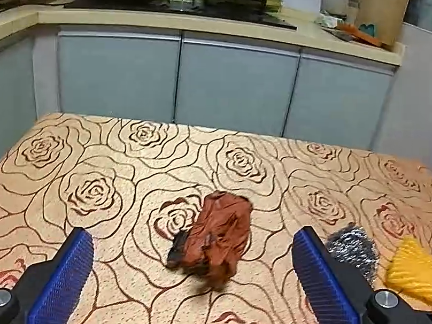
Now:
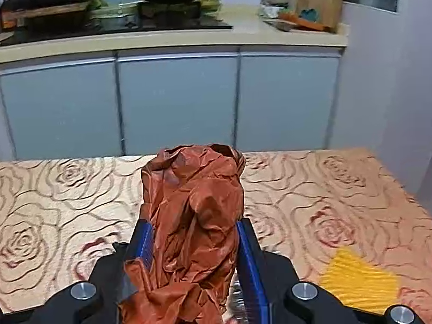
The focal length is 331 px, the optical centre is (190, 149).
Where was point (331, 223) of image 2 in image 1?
[394, 217]
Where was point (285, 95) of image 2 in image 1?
[336, 103]
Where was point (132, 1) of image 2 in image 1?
out of view
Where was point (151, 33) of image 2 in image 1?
[218, 20]
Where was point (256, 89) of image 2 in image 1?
[310, 92]
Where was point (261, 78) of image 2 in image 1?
[317, 82]
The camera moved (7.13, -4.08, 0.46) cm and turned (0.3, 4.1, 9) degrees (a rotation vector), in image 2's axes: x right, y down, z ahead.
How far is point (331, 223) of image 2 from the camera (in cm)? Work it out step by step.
Same point in image 1: (394, 217)
Lens distortion: too large to triangulate
Depth ≈ 36.4 cm
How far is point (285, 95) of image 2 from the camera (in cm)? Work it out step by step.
Same point in image 1: (336, 103)
Lens distortion: too large to triangulate
Depth ≈ 105.2 cm
